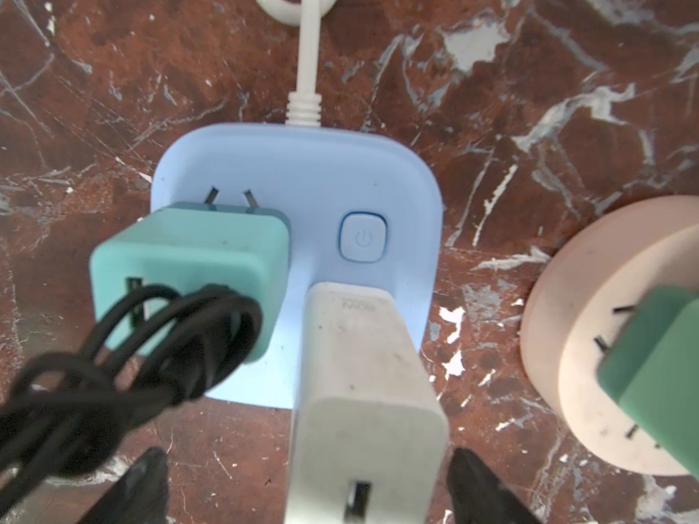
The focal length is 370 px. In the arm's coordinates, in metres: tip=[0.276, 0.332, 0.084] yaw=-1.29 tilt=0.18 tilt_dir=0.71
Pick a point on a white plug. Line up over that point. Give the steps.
White plug: pixel (370, 423)
Spot straight below the gripper: (299, 465)
Gap right in the image ≈ 0.016 m
Gap up in the image ≈ 0.022 m
Image right, in the arm's axes = (cos(yaw), sin(yaw)) = (cos(-1.29), sin(-1.29)) = (0.277, -0.961)
Image up, in the arm's axes = (-sin(yaw), cos(yaw)) = (0.961, 0.277)
Move = gap right * image right + gap up * image up = 0.016 * (0.277, -0.961) + 0.022 * (0.961, 0.277) = (0.026, -0.009) m
Target = tip + move = (0.276, 0.332) + (0.026, -0.009) = (0.302, 0.323) m
Length of the move = sqrt(0.026^2 + (-0.009)^2) = 0.028 m
Lined up before moving (within 0.02 m)? 0.028 >= 0.02, so no
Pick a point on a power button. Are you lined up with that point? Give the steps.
Power button: pixel (363, 232)
Spot straight below the gripper: (299, 465)
Gap right in the image ≈ 0.017 m
Gap up in the image ≈ 0.046 m
Image right, in the arm's axes = (cos(yaw), sin(yaw)) = (cos(-1.29), sin(-1.29)) = (0.277, -0.961)
Image up, in the arm's axes = (-sin(yaw), cos(yaw)) = (0.961, 0.277)
Move = gap right * image right + gap up * image up = 0.017 * (0.277, -0.961) + 0.046 * (0.961, 0.277) = (0.049, -0.004) m
Target = tip + move = (0.276, 0.332) + (0.049, -0.004) = (0.325, 0.328) m
Length of the move = sqrt(0.049^2 + (-0.004)^2) = 0.049 m
Lined up (within 0.02 m)? 0.049 >= 0.02, so no
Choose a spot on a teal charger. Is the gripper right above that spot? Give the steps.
Teal charger: pixel (195, 245)
Spot straight below the gripper: (299, 465)
Gap right in the image ≈ -0.023 m
Gap up in the image ≈ 0.053 m
Image right, in the arm's axes = (cos(yaw), sin(yaw)) = (cos(-1.29), sin(-1.29)) = (0.277, -0.961)
Image up, in the arm's axes = (-sin(yaw), cos(yaw)) = (0.961, 0.277)
Move = gap right * image right + gap up * image up = -0.023 * (0.277, -0.961) + 0.053 * (0.961, 0.277) = (0.045, 0.037) m
Target = tip + move = (0.276, 0.332) + (0.045, 0.037) = (0.321, 0.369) m
Length of the move = sqrt(0.045^2 + 0.037^2) = 0.058 m
Lined up (within 0.02 m)? 0.058 >= 0.02, so no
